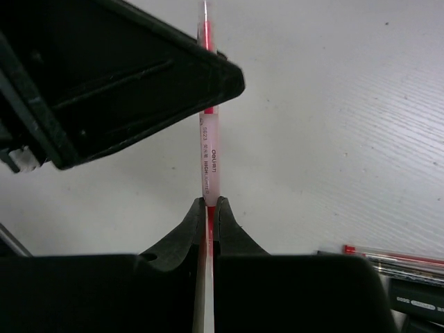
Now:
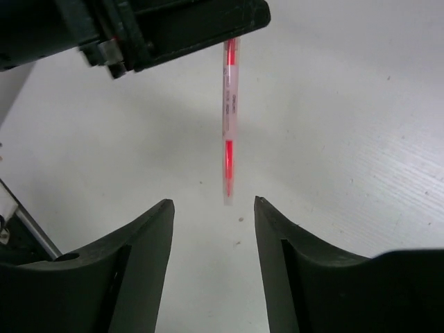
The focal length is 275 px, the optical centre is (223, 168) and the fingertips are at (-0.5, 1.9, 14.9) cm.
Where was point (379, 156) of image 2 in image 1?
[377, 122]
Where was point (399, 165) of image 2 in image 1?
[402, 132]
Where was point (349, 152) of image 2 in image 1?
[340, 120]
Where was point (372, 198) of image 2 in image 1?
[371, 173]
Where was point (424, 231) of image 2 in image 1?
[433, 207]
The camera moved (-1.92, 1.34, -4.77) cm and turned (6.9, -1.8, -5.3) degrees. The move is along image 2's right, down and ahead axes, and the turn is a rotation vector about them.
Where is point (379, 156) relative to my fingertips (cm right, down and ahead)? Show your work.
In image 1: (377, 122)
Lens distortion: small
With the camera's turn undone = (377, 122) rotated by (-6.9, 1.8, 5.3) degrees = (389, 170)
Disparity in y = 170 - 156 = 14 px
Pixels from centre = 170 - 168 = 2 px
Depth = (focal length · move down - pixels from centre · move ahead) / disparity = (275 · 1.34 - 2 · (-4.77)) / 14 = (368.5 - (-9.54)) / 14 = 378.04 / 14 = 27.0 cm
Right of the camera ≈ 15.5 cm
Down from the camera ≈ -1.2 cm
Offset = (right, down, depth) - fingertips = (15.5, -1.2, 27.0) - (-0.5, 1.9, 14.9) = (16.0, -3.1, 12.1) cm
Is that point where the fingertips would close? no
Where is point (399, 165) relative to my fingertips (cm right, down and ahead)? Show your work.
In image 1: (402, 132)
Lens distortion: small
With the camera's turn undone = (402, 132) rotated by (-6.9, 1.8, 5.3) degrees = (415, 182)
Disparity in y = 182 - 165 = 17 px
Pixels from centre = 182 - 168 = 14 px
Depth = (focal length · move down - pixels from centre · move ahead) / disparity = (275 · 1.34 - 14 · (-4.77)) / 17 = (368.5 - (-66.78)) / 17 = 435.28 / 17 = 25.6 cm
Right of the camera ≈ 16.6 cm
Down from the camera ≈ -0.3 cm
Offset = (right, down, depth) - fingertips = (16.6, -0.3, 25.6) - (-0.5, 1.9, 14.9) = (17.1, -2.2, 10.7) cm
Is that point where the fingertips would close? no
